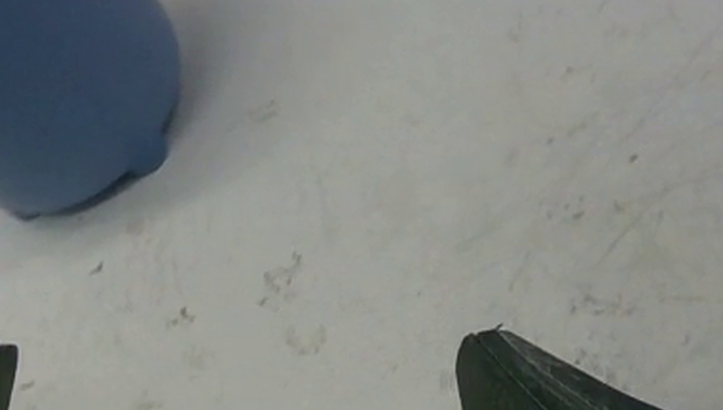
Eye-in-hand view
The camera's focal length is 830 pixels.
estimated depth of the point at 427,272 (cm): 45
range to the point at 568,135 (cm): 47
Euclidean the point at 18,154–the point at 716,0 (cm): 43
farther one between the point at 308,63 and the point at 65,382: point at 308,63
